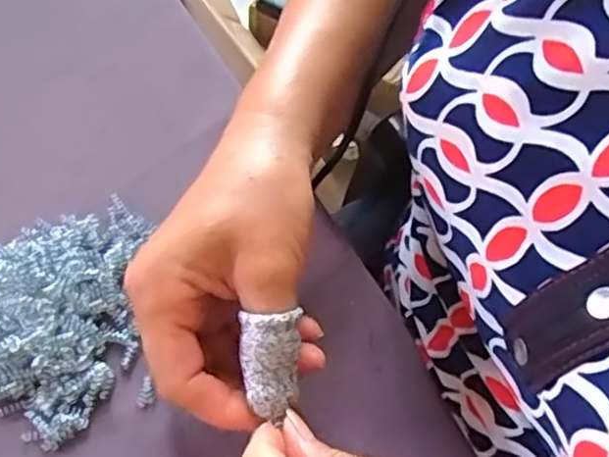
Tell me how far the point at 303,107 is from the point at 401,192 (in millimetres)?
213

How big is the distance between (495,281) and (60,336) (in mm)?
204

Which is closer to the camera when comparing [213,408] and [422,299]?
[213,408]

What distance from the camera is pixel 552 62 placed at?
22.1cm

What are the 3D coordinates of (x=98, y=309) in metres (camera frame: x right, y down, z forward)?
(-0.104, 0.041, 0.331)

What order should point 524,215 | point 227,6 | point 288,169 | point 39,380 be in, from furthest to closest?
point 227,6
point 39,380
point 288,169
point 524,215

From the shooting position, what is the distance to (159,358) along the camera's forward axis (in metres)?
0.251

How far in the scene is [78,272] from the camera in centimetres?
33.2

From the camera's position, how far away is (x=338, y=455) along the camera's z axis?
0.244 m

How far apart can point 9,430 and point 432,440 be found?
0.659 feet

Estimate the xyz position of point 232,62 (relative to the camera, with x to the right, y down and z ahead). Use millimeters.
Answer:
(-99, -230, 907)

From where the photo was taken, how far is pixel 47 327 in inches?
12.42

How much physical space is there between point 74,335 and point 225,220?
117 mm

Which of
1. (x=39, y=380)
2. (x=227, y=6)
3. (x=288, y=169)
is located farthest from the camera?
(x=227, y=6)

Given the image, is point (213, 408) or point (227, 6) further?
point (227, 6)

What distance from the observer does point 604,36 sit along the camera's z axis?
0.206 m

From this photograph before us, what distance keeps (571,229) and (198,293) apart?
139 mm

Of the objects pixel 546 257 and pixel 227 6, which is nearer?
pixel 546 257

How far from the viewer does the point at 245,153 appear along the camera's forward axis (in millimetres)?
275

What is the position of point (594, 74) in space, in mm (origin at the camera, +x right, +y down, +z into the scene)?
(92, -49, 209)

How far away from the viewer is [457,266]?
284mm

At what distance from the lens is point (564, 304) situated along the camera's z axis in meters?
0.221

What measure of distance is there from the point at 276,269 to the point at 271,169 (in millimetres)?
43
